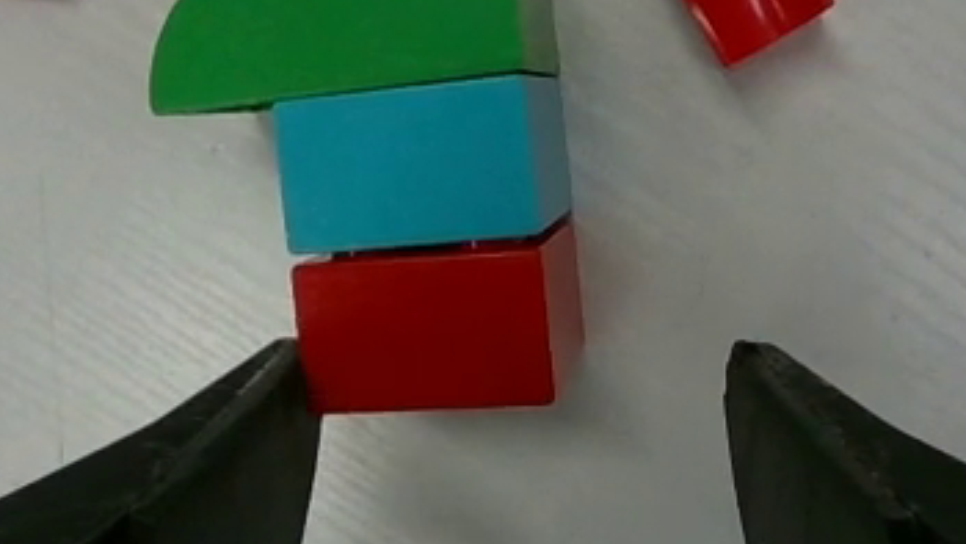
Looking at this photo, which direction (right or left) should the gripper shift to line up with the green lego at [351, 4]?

Left.

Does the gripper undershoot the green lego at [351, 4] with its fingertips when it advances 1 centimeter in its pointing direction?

Yes.

